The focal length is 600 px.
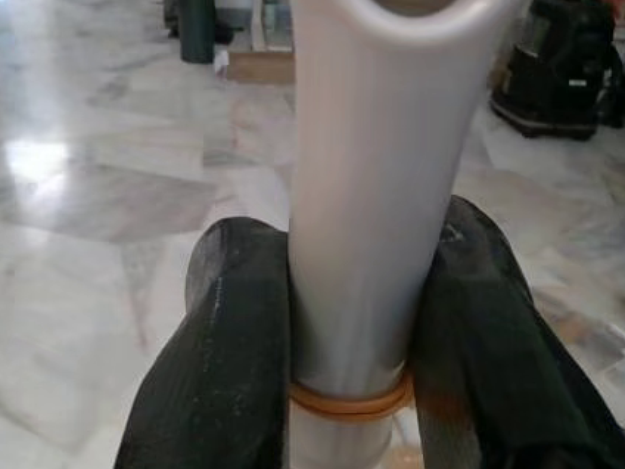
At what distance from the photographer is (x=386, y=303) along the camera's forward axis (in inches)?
3.16

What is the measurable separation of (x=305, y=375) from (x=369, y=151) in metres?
0.039

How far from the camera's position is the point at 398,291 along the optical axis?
0.262 ft

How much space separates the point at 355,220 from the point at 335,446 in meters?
0.048

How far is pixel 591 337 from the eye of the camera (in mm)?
1212

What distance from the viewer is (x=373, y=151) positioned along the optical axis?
0.066m

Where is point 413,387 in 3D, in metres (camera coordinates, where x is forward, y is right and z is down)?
(0.093, 0.016, 0.024)

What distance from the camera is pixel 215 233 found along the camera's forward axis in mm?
102

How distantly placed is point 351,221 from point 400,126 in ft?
0.045

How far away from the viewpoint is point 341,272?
0.077 m

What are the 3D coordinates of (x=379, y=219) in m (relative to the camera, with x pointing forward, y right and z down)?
(0.071, 0.008, -0.002)

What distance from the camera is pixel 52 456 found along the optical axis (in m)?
0.926

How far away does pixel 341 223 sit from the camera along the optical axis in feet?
0.238

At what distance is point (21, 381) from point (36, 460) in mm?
161

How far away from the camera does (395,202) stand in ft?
0.231

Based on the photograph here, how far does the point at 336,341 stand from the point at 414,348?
0.013 meters

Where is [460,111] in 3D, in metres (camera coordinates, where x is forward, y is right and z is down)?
(0.067, 0.016, -0.014)
